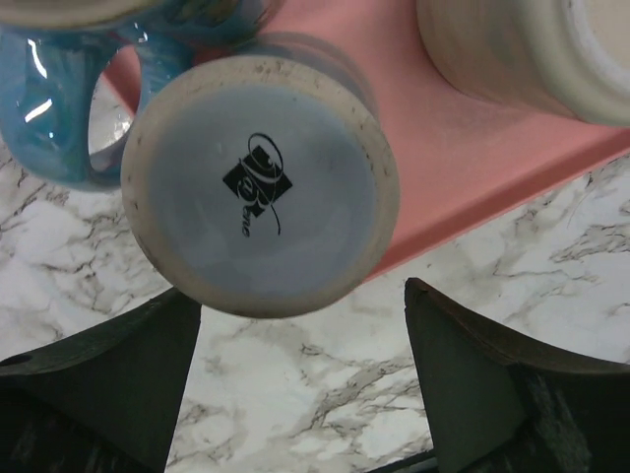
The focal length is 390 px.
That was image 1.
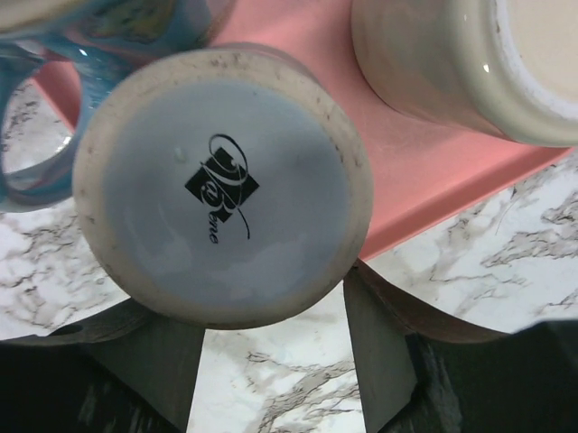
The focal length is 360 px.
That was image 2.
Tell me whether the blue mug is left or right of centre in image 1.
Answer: left
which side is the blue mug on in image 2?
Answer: left
